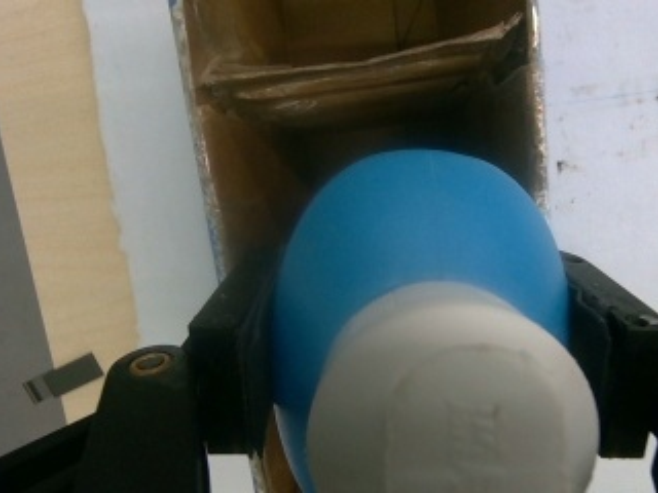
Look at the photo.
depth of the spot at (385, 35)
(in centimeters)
Roughly 28.4 centimeters.
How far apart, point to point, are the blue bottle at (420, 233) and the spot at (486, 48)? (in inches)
Approximately 3.5 inches.
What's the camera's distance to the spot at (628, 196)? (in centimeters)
It's roughly 28.2 centimeters from the lens.
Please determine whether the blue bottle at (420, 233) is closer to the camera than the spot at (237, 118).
Yes
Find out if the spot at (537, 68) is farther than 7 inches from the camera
No
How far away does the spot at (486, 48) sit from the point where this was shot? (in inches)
Around 5.3 inches.
